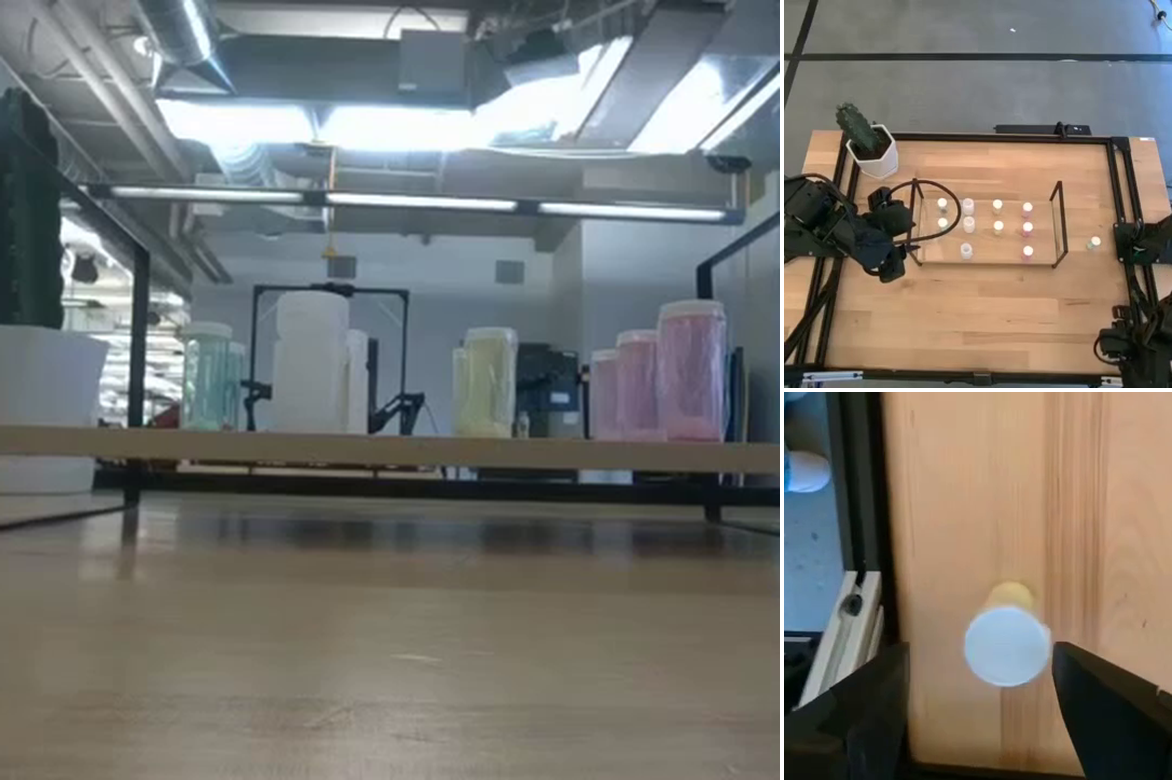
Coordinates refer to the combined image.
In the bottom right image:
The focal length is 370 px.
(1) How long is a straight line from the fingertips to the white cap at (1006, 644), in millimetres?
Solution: That's about 6 millimetres.
